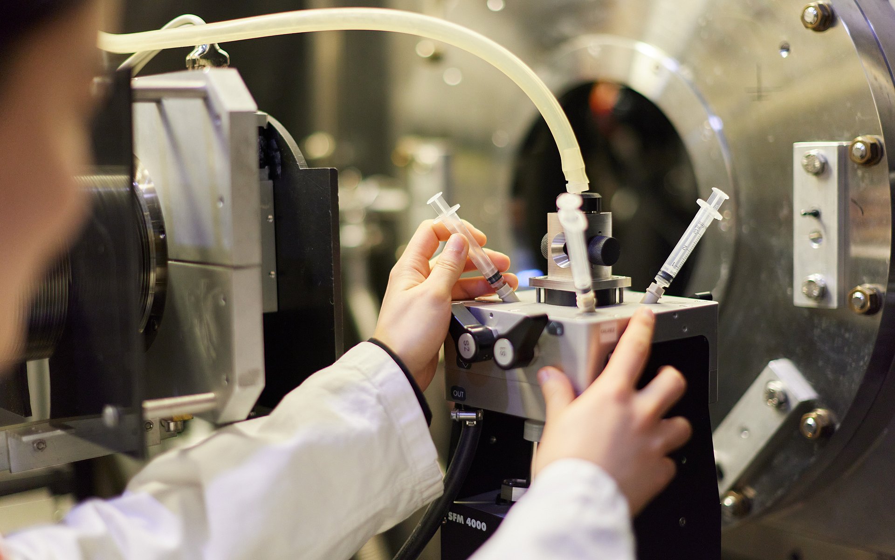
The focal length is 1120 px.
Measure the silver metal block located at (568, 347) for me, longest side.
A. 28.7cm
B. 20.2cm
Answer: B
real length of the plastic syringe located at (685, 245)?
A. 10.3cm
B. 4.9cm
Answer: A
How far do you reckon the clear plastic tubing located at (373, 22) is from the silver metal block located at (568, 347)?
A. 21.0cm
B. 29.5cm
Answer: B
